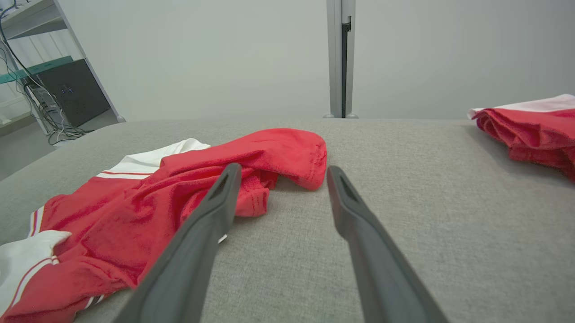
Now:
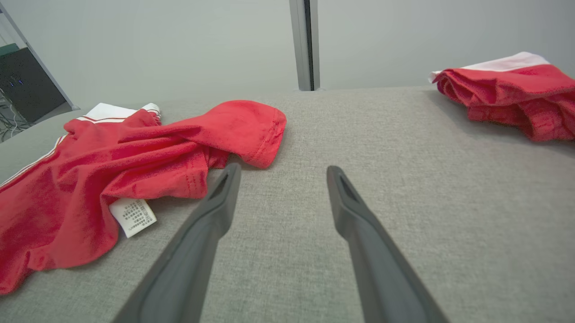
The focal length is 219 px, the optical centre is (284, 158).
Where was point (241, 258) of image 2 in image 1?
[296, 277]
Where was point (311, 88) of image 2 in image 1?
[343, 113]
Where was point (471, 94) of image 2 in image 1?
[514, 136]
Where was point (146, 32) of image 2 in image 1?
[194, 55]
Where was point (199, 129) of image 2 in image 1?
[259, 156]
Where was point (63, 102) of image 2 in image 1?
[106, 109]
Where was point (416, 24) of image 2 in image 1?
[451, 57]
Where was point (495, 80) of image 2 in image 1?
[539, 126]
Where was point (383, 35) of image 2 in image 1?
[418, 67]
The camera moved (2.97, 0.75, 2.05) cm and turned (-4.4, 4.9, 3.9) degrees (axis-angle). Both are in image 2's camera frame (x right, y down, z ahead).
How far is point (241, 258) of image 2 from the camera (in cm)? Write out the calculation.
Match in image 1: (296, 277)
Lens distortion: small
Corrected for the turn = (296, 277) rotated by (4.4, -4.9, -3.9) degrees = (284, 255)
Disparity in x = 284 - 241 = 43 px
Pixels from centre = 284 - 284 = 0 px
Depth = (focal length * move right - pixels from centre * move ahead) / disparity = (219 * 2.97 - 0 * 2.05) / 43 = (650.43 - 0) / 43 = 650.43 / 43 = 15.1 cm
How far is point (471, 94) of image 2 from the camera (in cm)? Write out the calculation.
Match in image 1: (514, 136)
Lens distortion: too large to triangulate
Depth: about 20.6 cm
